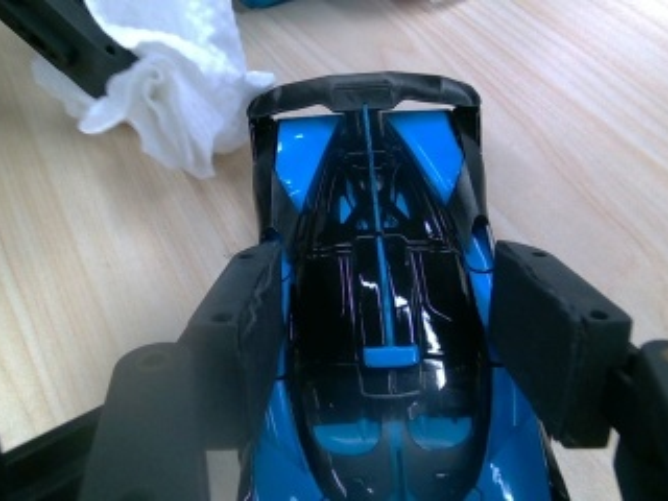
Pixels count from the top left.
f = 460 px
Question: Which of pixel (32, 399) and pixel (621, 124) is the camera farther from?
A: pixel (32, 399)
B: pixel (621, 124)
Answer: B

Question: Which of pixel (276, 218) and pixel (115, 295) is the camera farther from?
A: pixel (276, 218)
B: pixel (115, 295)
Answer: B

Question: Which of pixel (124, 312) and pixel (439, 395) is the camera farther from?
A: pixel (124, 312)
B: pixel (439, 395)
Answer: A

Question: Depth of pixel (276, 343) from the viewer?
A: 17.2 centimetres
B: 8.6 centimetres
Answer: B

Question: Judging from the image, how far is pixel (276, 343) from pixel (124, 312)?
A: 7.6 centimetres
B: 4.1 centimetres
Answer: A

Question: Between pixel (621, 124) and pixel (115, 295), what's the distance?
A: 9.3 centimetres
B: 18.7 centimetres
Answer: B

